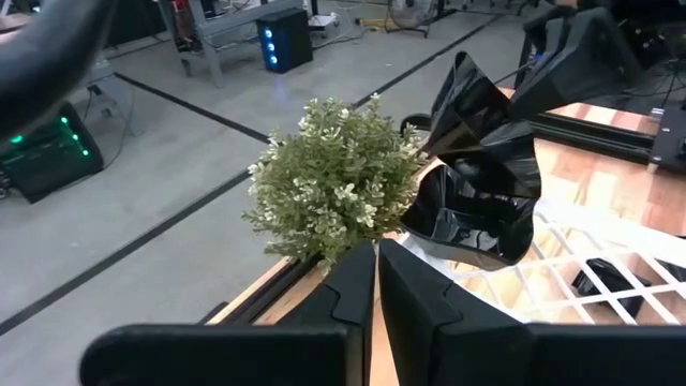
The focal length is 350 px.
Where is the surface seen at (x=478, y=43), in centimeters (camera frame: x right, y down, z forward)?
(139.0, -159.6, 359.4)

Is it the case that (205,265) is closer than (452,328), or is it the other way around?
(452,328)

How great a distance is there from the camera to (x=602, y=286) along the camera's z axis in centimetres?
24.4

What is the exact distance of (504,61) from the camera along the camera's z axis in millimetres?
3174

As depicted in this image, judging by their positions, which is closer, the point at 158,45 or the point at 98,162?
the point at 98,162

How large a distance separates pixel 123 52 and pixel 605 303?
17.857ft

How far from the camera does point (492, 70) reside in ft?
9.983

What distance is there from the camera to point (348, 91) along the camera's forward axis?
2984 millimetres

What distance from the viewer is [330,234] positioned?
1.046 feet

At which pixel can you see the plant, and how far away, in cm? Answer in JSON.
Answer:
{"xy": [338, 183], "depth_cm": 31.2}

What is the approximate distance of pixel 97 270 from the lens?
5.398 ft

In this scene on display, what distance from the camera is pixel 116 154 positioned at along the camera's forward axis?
2481 mm

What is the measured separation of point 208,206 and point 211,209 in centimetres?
4.3

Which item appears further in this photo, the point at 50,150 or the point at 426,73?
the point at 426,73

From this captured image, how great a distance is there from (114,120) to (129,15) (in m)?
1.968

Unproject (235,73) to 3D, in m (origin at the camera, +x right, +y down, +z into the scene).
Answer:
(-1.128, -1.262, 3.545)

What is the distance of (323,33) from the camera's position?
4.094 meters

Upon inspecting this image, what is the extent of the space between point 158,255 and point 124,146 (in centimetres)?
131.5
